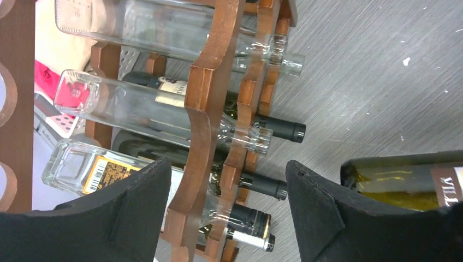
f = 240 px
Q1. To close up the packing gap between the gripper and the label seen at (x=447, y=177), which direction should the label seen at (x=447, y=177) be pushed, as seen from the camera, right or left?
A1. left

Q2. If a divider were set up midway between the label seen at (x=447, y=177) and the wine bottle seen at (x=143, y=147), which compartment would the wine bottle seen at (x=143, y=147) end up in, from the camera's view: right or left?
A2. left

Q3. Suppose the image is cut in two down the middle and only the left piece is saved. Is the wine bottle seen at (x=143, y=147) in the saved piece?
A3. yes

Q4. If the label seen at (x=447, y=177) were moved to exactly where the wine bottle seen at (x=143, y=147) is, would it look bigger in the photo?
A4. no

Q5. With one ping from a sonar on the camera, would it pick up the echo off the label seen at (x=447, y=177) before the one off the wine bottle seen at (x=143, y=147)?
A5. yes

